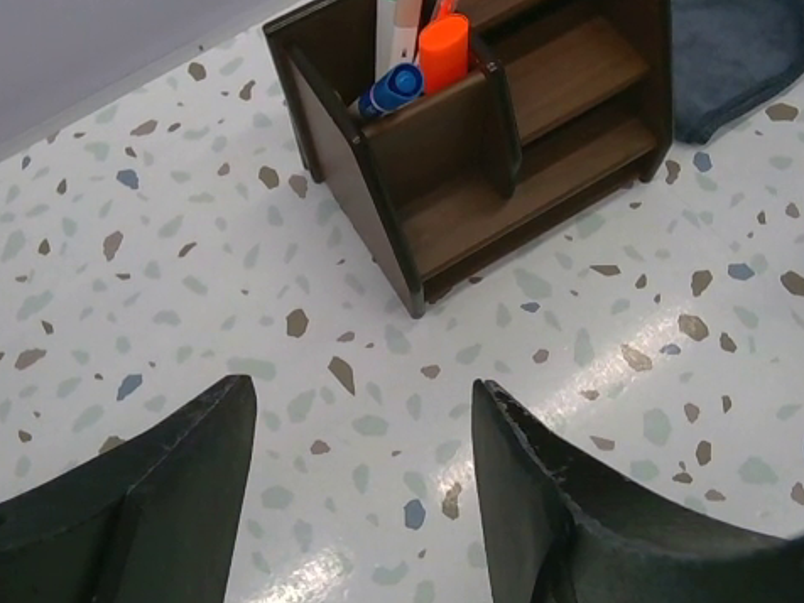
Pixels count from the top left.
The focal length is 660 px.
Is the organizer seen at (x=558, y=119) less or more of a hazard to an arm working on the left side of the view than to one on the right?
A: less
B: more
A: less
To push the organizer seen at (x=558, y=119) off the farther of the photo's left and right edges, which side of it do I poke, left or right?
A: left
B: right
B: right
